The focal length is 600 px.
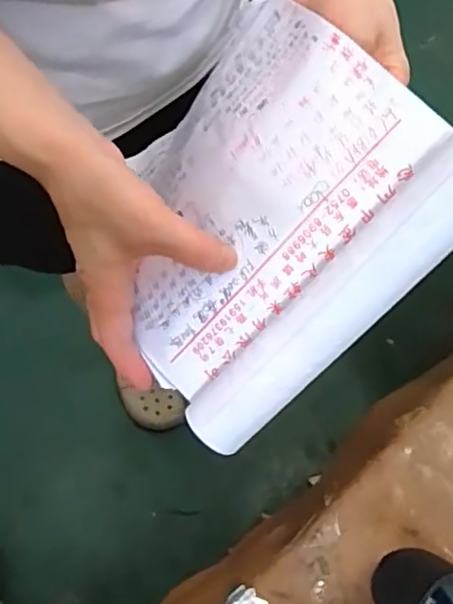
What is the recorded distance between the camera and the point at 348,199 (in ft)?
1.026

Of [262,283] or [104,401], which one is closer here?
[262,283]

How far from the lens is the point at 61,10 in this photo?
0.410m

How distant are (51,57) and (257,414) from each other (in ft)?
0.977

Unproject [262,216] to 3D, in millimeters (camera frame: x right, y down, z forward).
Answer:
(20, -48, 334)

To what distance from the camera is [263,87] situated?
348mm

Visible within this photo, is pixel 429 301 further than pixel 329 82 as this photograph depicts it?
Yes

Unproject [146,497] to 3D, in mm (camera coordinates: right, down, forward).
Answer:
(-148, 360, 1113)

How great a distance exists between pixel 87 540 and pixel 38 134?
94.2 cm

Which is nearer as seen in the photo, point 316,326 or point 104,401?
point 316,326

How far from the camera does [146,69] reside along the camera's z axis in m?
0.459

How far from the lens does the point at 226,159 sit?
1.135ft

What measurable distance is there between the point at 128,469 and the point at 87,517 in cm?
10.9

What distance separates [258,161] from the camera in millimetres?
332

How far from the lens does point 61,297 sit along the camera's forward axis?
1.296 metres

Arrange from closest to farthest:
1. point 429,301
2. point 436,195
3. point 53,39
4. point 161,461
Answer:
point 436,195, point 53,39, point 161,461, point 429,301

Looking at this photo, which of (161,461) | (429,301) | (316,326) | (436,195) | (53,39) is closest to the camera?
(436,195)

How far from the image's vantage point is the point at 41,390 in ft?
4.038

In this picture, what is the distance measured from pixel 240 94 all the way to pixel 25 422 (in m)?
1.003

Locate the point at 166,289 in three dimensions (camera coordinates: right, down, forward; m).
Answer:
(-0.036, -0.008, 0.360)

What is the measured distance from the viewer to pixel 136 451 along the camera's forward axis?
1.152m

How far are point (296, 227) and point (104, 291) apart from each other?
4.35 inches

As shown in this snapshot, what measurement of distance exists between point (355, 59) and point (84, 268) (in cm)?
18.0
